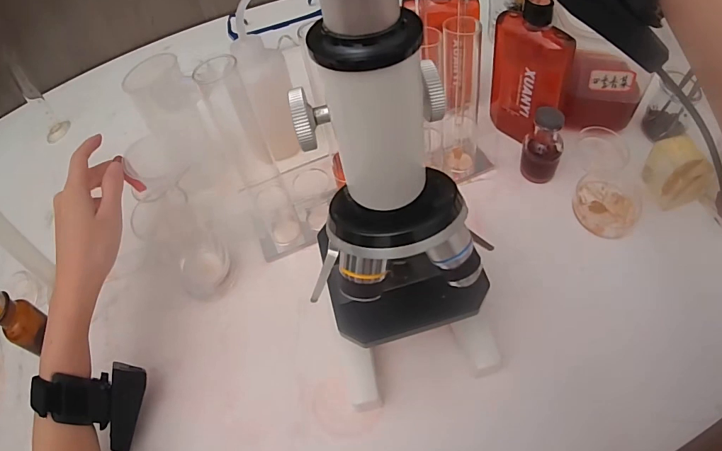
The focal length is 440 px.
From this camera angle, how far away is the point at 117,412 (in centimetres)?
27.0

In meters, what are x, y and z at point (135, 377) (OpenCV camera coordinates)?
(-0.174, 0.117, 0.288)

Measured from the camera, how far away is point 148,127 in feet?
1.180

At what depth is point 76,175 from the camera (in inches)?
10.86

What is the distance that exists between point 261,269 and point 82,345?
167 mm

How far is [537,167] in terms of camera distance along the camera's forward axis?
1.241 ft

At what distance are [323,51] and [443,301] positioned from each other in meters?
0.156

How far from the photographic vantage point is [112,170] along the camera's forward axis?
30.0cm

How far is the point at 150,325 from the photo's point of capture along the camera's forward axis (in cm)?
35.3

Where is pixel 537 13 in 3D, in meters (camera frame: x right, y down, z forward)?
(0.143, -0.174, 0.306)

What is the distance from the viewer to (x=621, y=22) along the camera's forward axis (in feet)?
0.613

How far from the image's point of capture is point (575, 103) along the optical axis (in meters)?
0.405

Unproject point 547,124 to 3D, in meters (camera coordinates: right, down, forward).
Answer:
(0.158, -0.085, 0.340)

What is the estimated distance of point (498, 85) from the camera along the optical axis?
1.287 ft
